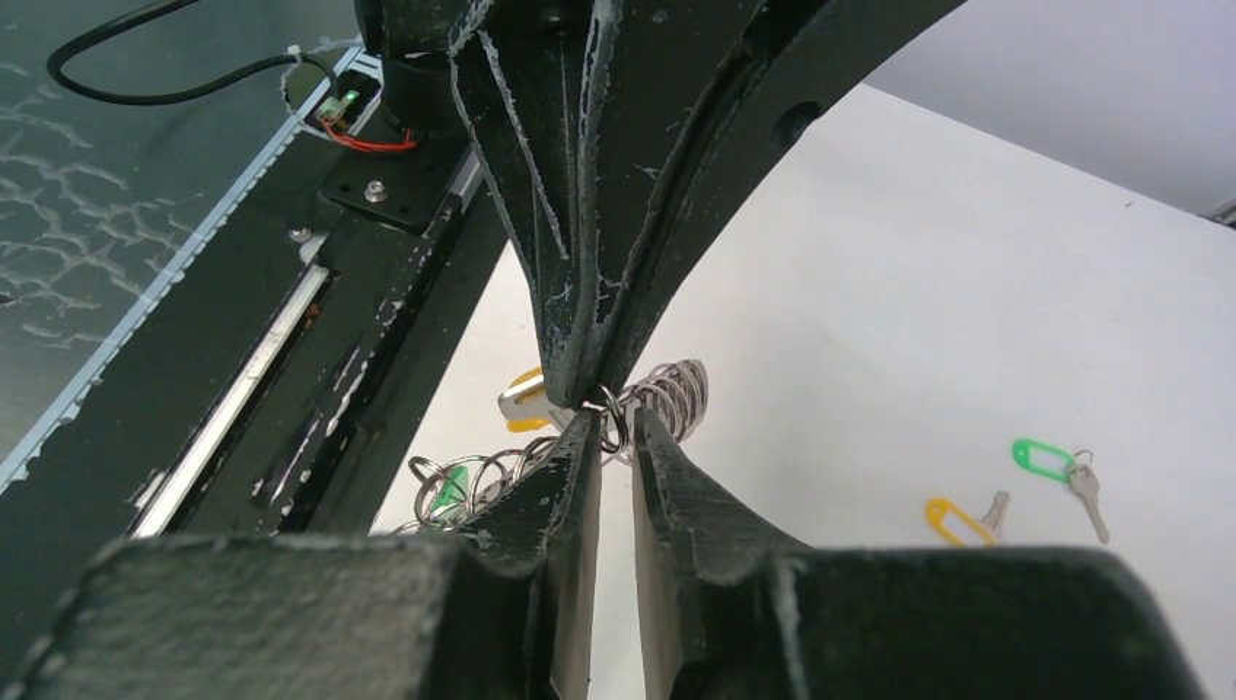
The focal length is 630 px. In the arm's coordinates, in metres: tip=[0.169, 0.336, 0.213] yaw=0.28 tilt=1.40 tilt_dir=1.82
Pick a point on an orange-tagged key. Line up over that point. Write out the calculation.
Orange-tagged key: pixel (942, 509)
Where the gripper would land: (615, 422)
Gap right in the picture: about 0.253 m
Gap up in the picture: about 0.044 m, after correcting for the viewing angle (in raw pixels, the point is below the landing spot)
Picture right, in the arm's axes = (cos(yaw), sin(yaw)) = (cos(0.28), sin(0.28)) = (0.961, 0.276)
Picture up, in the arm's axes = (-sin(yaw), cos(yaw)) = (-0.276, 0.961)
Move = gap right * picture right + gap up * picture up = 0.253 * (0.961, 0.276) + 0.044 * (-0.276, 0.961) = (0.231, 0.112) m
Target = tip + move = (0.169, 0.336) + (0.231, 0.112) = (0.400, 0.448) m
Length of the move = sqrt(0.231^2 + 0.112^2) = 0.257 m
Lined up before moving (within 0.02 m)? 0.257 >= 0.02, so no
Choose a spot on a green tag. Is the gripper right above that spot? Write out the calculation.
Green tag: pixel (1023, 445)
Where the gripper would land: (615, 422)
Gap right in the picture: about 0.333 m
Gap up in the picture: about 0.093 m, after correcting for the viewing angle (in raw pixels, the point is below the landing spot)
Picture right, in the arm's axes = (cos(yaw), sin(yaw)) = (cos(0.28), sin(0.28)) = (0.961, 0.276)
Picture up, in the arm's axes = (-sin(yaw), cos(yaw)) = (-0.276, 0.961)
Move = gap right * picture right + gap up * picture up = 0.333 * (0.961, 0.276) + 0.093 * (-0.276, 0.961) = (0.294, 0.181) m
Target = tip + move = (0.169, 0.336) + (0.294, 0.181) = (0.463, 0.517) m
Length of the move = sqrt(0.294^2 + 0.181^2) = 0.345 m
Lined up (within 0.02 m)? 0.345 >= 0.02, so no
